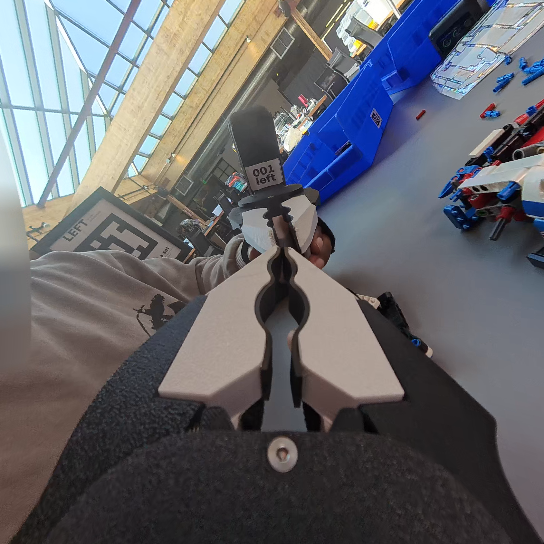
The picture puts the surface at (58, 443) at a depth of 21.8 cm.
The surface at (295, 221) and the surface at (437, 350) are 12.4 cm apart.
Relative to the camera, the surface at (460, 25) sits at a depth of 41.9 cm.
